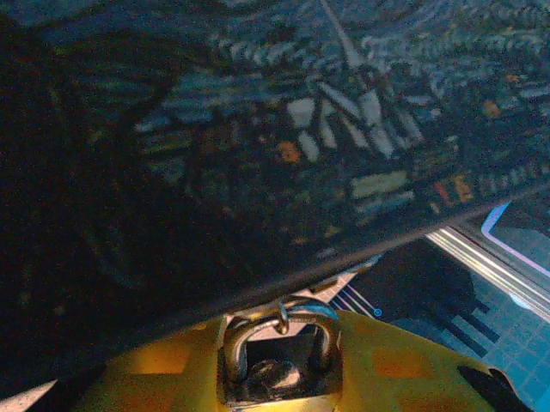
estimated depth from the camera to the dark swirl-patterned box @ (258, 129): 0.06 metres
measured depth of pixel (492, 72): 0.07 metres
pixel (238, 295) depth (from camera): 0.05 metres
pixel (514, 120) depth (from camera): 0.07 metres
